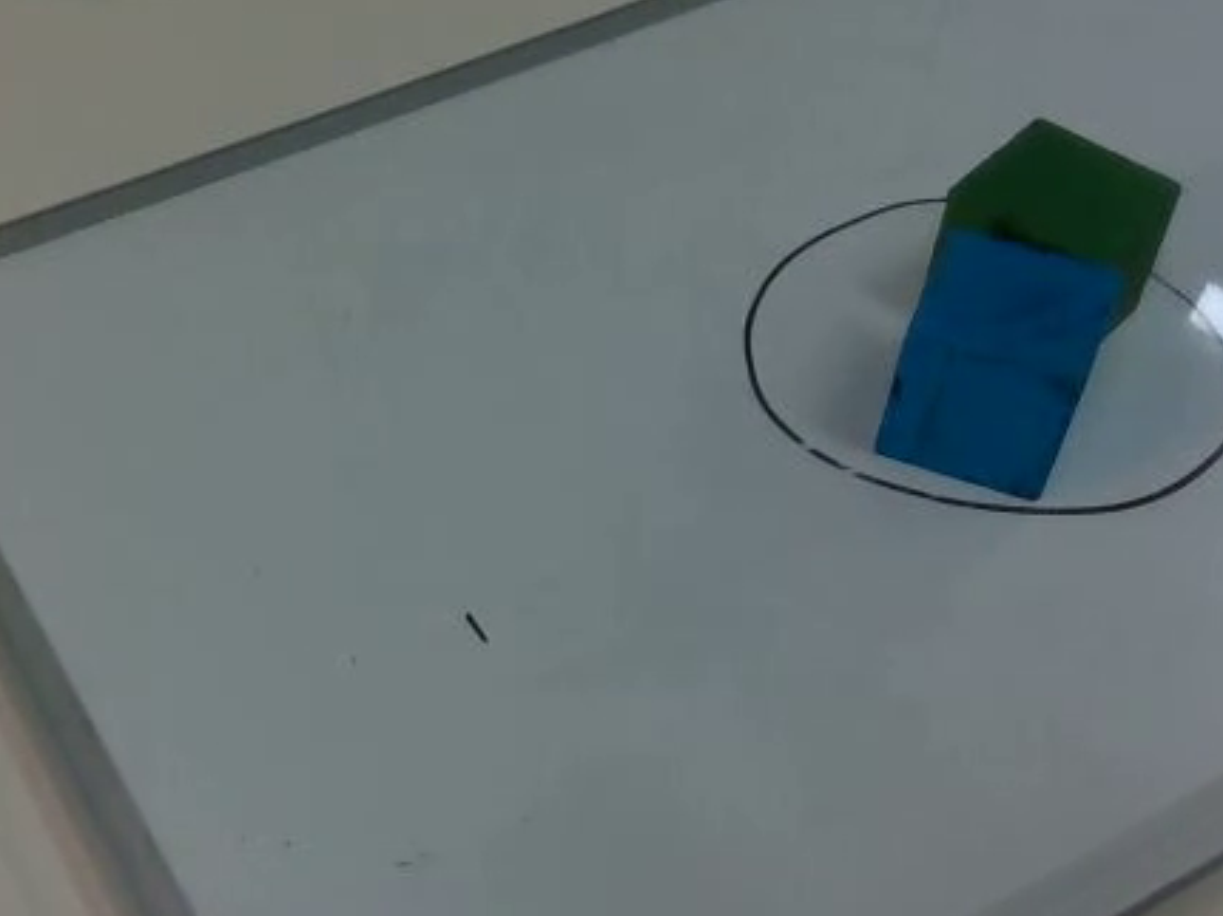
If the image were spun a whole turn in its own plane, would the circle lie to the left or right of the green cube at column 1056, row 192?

Left.

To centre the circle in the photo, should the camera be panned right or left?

Right.

